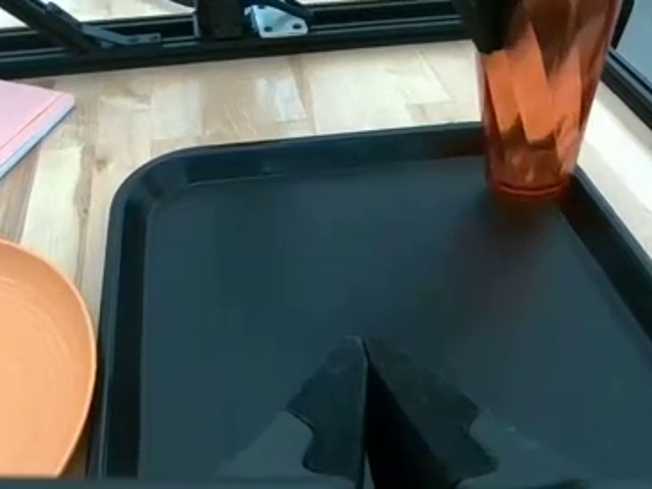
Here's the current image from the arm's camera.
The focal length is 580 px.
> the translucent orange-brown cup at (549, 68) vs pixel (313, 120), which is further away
Farther: pixel (313, 120)
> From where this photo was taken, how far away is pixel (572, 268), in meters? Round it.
Around 0.40 meters.
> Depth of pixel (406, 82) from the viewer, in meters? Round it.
Approximately 0.56 meters.
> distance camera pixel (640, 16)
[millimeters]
It's roughly 2700 millimeters from the lens.
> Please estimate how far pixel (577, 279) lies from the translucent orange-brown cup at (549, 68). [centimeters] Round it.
Roughly 14 centimeters in a straight line.
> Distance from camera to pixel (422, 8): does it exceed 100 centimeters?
No
